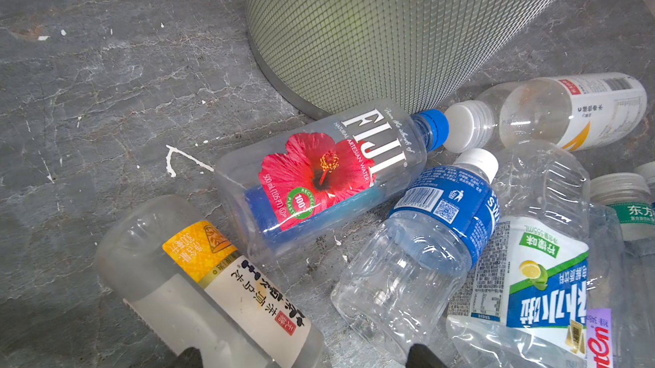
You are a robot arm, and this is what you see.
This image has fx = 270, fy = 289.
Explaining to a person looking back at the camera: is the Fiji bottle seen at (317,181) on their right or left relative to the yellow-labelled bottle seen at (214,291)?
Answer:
Left
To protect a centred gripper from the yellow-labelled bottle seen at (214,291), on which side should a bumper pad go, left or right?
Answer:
Left
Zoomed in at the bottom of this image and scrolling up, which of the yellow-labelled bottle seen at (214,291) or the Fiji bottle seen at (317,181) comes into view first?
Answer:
The yellow-labelled bottle
